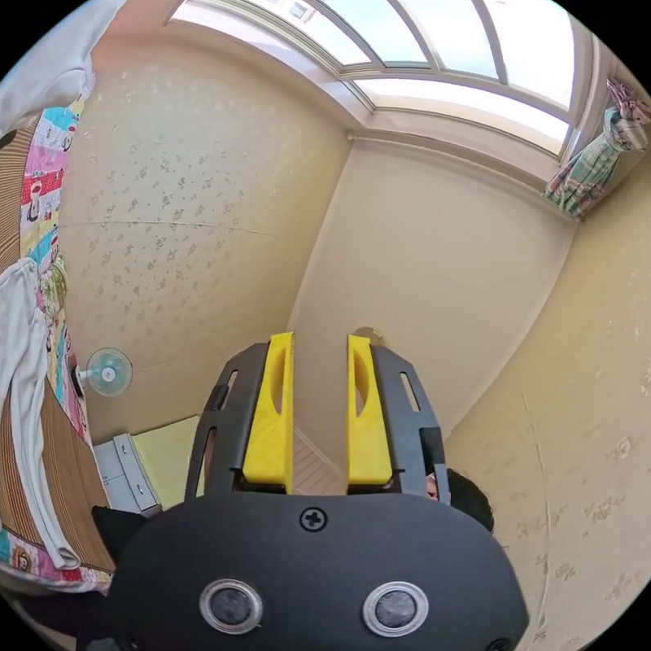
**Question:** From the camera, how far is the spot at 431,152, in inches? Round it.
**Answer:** 86

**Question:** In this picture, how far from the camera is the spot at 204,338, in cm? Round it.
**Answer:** 269

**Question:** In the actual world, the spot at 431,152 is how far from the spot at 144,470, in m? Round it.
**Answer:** 5.33

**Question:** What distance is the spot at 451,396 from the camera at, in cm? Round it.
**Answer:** 253

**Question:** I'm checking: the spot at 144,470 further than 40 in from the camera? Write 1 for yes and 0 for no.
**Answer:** 1

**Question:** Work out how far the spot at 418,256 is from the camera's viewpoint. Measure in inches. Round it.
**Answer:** 101

